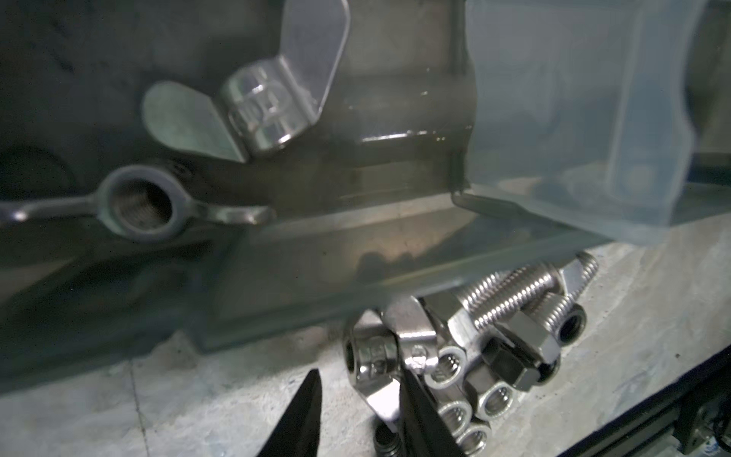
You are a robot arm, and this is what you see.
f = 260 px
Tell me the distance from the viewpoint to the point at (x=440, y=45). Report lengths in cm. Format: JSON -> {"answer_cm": 8.0}
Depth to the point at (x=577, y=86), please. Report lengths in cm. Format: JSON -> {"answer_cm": 5.3}
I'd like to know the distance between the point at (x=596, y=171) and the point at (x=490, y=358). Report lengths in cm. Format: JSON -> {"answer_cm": 9.9}
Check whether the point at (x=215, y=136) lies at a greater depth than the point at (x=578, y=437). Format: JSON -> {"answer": false}
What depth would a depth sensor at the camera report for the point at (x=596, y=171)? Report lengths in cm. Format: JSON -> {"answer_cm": 5.3}
